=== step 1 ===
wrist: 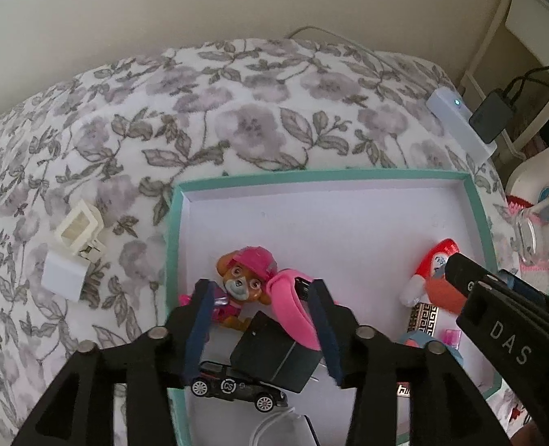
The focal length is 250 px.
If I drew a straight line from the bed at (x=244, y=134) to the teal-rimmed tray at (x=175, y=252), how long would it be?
0.137 metres
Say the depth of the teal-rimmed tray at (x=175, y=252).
0.179 metres
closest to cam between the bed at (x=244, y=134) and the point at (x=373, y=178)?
The point at (x=373, y=178)
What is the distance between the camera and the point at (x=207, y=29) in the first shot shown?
0.312 metres
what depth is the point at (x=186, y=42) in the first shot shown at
0.328 metres
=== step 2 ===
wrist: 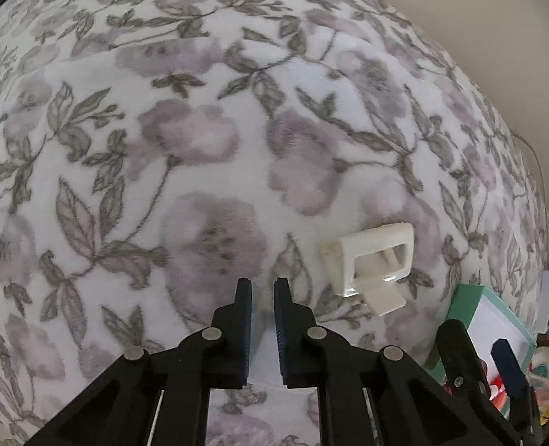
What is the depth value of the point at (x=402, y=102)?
0.179 metres
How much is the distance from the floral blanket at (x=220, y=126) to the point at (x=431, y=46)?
0.299 metres
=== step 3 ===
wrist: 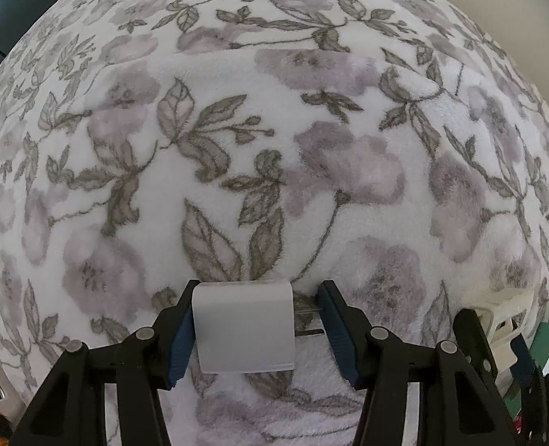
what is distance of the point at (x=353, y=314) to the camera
0.090 metres
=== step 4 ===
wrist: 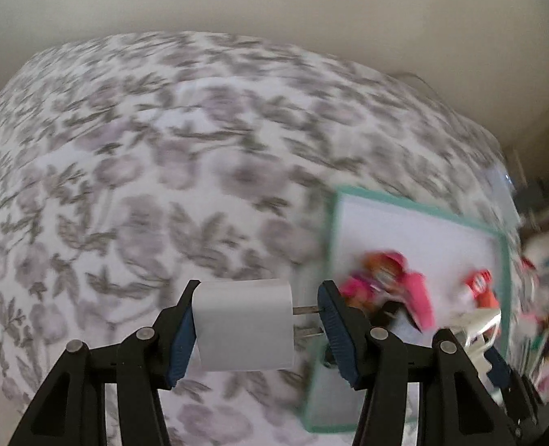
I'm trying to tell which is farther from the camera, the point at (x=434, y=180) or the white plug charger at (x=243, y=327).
The point at (x=434, y=180)
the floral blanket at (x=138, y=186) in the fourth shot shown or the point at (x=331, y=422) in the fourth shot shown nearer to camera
The point at (x=331, y=422) in the fourth shot shown
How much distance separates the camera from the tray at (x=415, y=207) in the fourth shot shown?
0.243 metres
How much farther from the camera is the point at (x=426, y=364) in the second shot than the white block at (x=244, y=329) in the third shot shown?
0.058 metres
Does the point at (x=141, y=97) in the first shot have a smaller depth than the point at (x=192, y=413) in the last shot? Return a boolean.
False
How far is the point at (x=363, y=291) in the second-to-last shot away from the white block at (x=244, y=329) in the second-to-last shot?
0.065 metres
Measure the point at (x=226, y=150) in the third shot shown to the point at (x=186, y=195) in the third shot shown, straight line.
0.033 metres
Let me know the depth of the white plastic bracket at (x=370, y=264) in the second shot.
0.133 metres
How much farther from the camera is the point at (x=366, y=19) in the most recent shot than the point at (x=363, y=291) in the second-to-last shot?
0.175 metres
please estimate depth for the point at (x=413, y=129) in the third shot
0.134 metres
